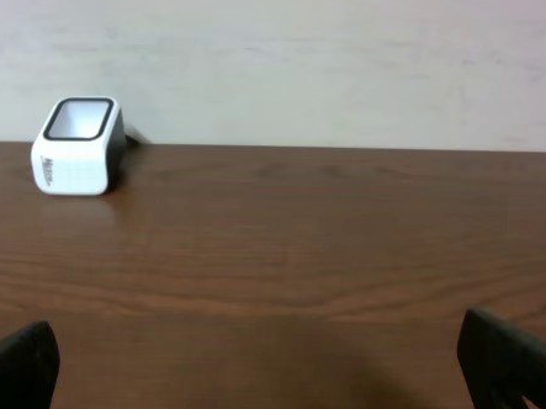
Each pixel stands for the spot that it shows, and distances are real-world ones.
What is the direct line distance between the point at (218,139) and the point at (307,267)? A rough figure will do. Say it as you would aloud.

Thirty centimetres.

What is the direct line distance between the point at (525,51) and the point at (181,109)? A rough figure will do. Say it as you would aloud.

Forty-eight centimetres.

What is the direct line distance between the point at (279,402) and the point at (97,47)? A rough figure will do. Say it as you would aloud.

Fifty centimetres.

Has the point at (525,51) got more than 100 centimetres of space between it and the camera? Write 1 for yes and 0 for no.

0

